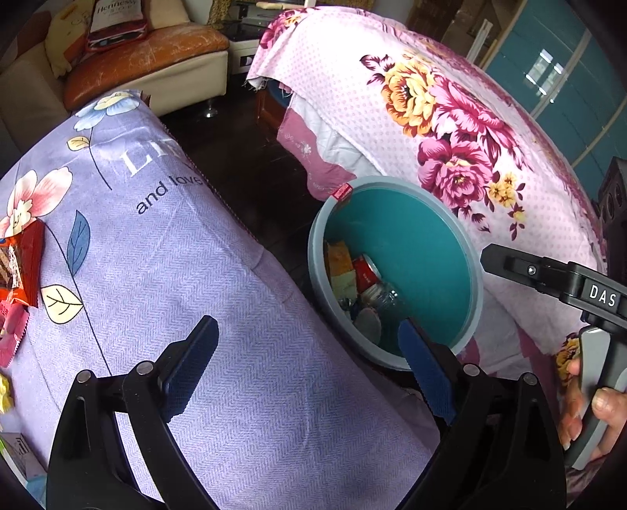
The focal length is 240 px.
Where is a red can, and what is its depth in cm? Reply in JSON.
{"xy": [366, 273], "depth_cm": 39.4}
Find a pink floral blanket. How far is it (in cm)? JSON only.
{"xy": [425, 115], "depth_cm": 28.4}
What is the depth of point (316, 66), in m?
0.36
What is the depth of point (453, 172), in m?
0.30
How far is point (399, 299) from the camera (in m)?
0.41
